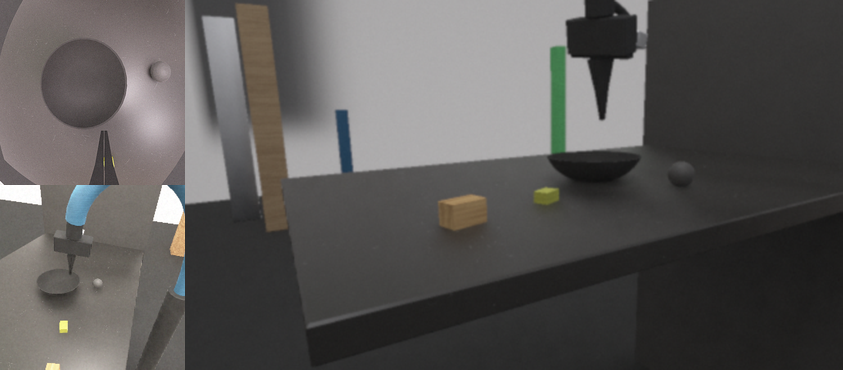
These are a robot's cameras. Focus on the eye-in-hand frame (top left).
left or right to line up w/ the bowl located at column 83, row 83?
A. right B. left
B.
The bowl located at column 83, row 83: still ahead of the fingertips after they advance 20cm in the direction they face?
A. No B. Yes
A.
